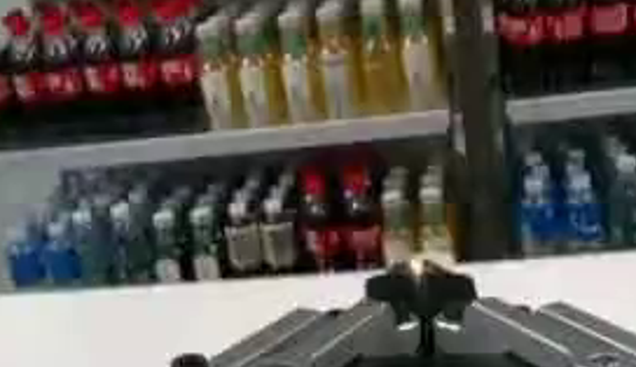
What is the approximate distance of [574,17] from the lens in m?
1.251

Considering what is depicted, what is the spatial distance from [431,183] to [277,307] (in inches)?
34.52

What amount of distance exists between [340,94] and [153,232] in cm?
45.3

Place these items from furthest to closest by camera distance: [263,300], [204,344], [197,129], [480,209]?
[197,129] > [480,209] > [263,300] > [204,344]

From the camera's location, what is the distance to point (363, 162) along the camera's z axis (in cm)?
147.2

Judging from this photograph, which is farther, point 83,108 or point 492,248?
point 83,108

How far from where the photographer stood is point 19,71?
4.763 ft

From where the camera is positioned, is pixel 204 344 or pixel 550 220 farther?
pixel 550 220

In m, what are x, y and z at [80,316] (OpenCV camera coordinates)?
(-0.179, 0.101, 0.623)

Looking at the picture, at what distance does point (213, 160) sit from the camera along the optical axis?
1657 mm

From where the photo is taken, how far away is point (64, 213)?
1.557 meters

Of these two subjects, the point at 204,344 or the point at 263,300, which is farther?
the point at 263,300

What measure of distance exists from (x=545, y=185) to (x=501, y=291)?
85.5 cm

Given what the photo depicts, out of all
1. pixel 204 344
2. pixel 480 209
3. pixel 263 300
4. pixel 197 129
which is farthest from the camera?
pixel 197 129

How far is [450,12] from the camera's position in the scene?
1.176 m

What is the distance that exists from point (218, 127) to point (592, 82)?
661 millimetres

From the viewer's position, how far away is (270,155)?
1.635 meters

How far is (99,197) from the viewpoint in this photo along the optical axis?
157.9 centimetres

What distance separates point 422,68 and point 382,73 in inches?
2.80

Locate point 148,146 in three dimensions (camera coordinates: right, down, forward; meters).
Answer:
(-0.296, -0.068, 1.406)

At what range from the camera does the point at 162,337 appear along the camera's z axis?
56.7cm

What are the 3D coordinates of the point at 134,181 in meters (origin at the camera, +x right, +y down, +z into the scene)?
(-0.377, -0.008, 1.663)

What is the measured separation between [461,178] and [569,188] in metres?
0.206
